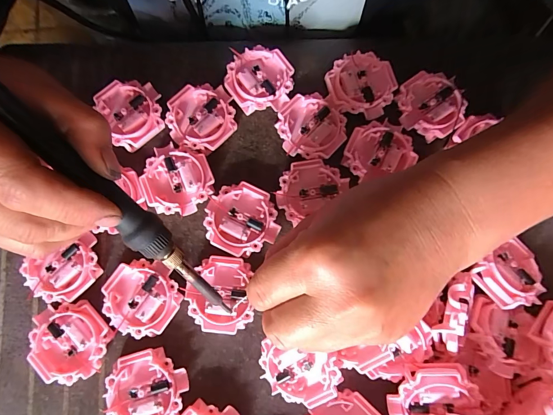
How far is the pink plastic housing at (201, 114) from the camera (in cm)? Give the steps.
Opposite edges: (165, 122), (237, 122)
True size ≈ 5.6 cm
Apparent size = 237 - 165 = 72 px
Focal length ≈ 330 px
Depth = focal length × true size / apparent size = 330 × 5.6 / 72 = 25.7 cm
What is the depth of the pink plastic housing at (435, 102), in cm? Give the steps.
Opposite edges: (397, 104), (467, 104)
True size ≈ 5.5 cm
Apparent size = 467 - 397 = 70 px
Depth = focal length × true size / apparent size = 330 × 5.5 / 70 = 25.9 cm
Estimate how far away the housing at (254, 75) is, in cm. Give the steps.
Opposite edges: (224, 80), (293, 80)
True size ≈ 5.5 cm
Apparent size = 293 - 224 = 69 px
Depth = focal length × true size / apparent size = 330 × 5.5 / 69 = 26.3 cm
